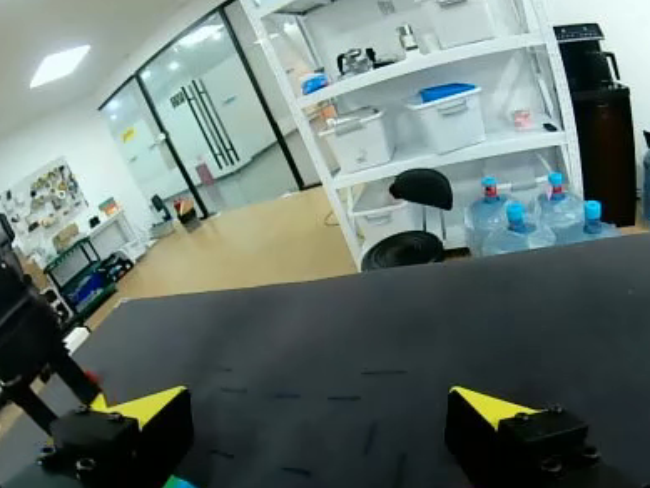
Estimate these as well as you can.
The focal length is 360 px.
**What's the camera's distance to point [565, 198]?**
Somewhere near 105.8 centimetres.

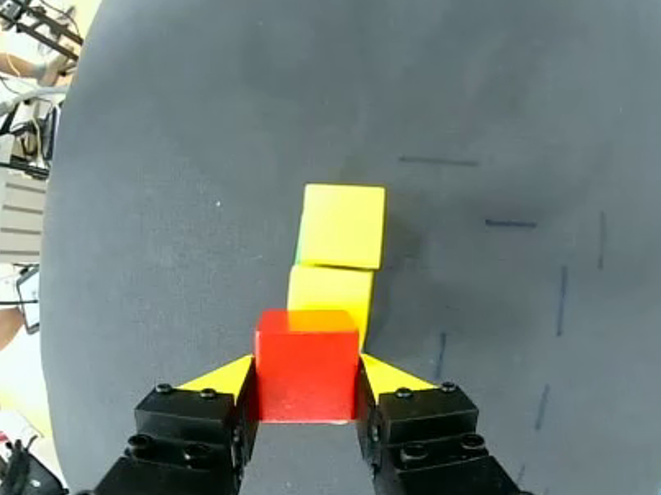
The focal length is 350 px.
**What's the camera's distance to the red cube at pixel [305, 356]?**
Somewhere near 9.4 centimetres.

